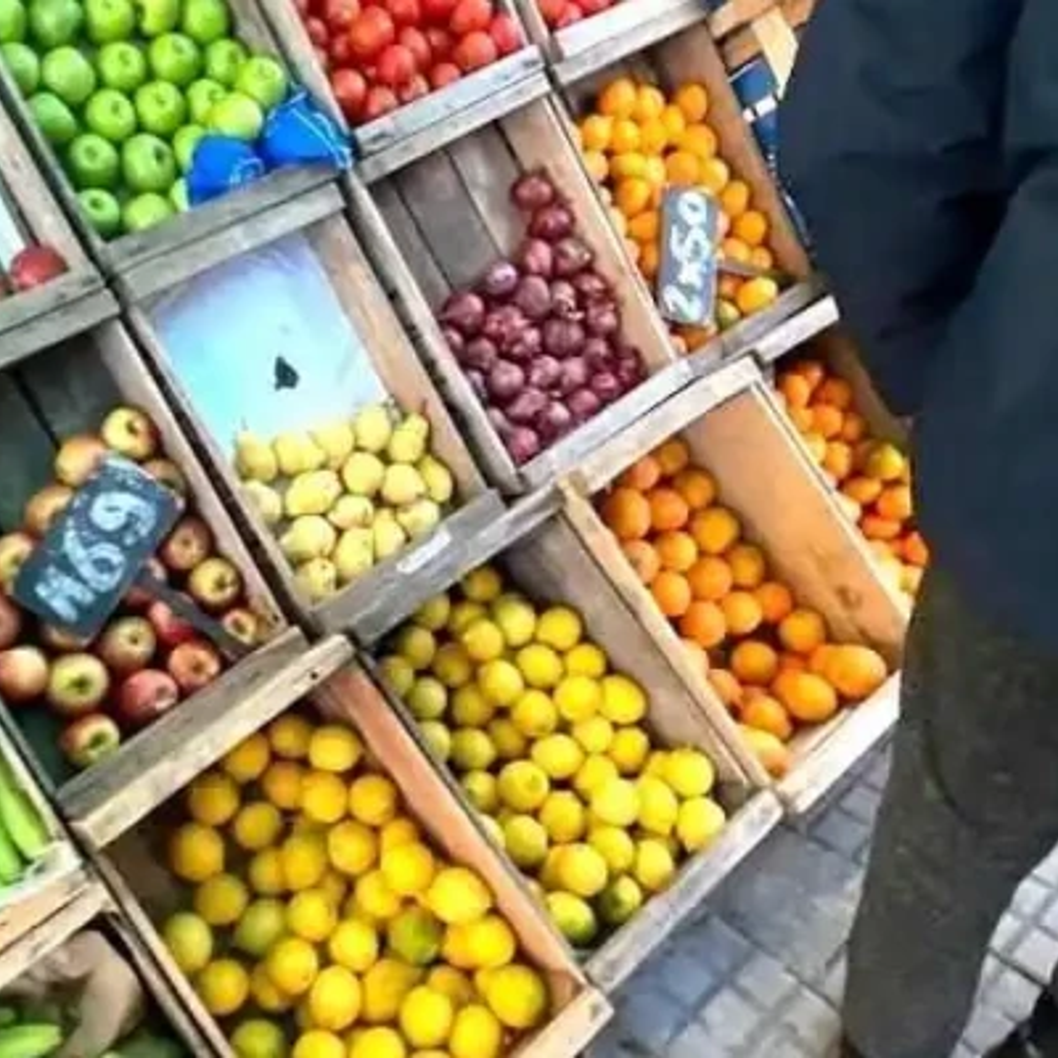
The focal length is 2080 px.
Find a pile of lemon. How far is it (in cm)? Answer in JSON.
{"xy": [551, 749], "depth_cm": 237.9}
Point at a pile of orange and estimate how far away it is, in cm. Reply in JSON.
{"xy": [733, 604], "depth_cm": 259.8}
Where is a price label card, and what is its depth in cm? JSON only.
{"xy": [96, 548], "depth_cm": 201.3}
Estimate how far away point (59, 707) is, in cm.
204.5
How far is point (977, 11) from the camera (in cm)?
151.2
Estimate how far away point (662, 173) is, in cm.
266.5
